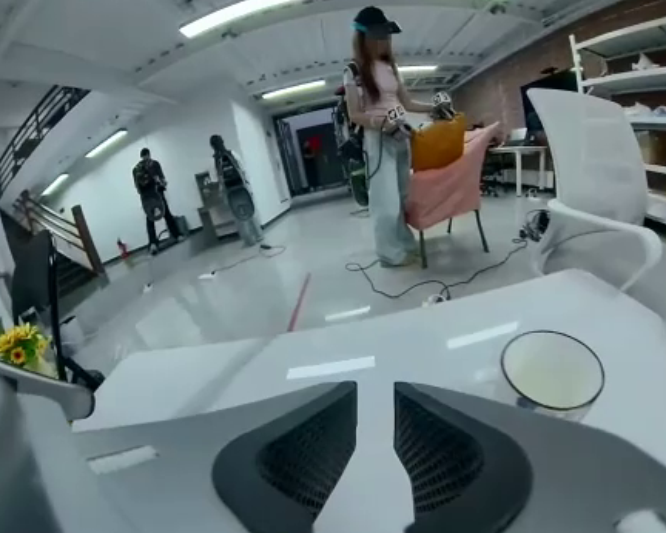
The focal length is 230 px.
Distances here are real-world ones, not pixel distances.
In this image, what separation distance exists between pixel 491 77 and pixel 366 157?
4571 millimetres

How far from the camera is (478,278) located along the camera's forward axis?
1.137 m

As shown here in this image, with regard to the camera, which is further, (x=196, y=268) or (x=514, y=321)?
(x=196, y=268)

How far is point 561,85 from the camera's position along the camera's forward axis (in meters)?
1.571

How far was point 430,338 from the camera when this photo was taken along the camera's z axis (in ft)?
0.984

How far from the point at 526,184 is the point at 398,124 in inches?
139.83

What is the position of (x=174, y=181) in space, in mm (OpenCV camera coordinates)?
(-2986, -1561, 3925)

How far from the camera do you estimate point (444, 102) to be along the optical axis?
3.550 feet

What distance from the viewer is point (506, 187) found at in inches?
131.79

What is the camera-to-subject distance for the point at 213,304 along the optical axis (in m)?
1.739

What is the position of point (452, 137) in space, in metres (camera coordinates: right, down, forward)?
(0.648, -0.737, 1.097)

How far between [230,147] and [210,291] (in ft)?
9.765

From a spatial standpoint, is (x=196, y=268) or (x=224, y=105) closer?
(x=196, y=268)

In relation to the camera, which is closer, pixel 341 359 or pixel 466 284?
pixel 341 359

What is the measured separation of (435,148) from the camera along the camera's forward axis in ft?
3.740

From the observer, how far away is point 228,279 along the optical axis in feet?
7.003

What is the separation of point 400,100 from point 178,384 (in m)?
1.648
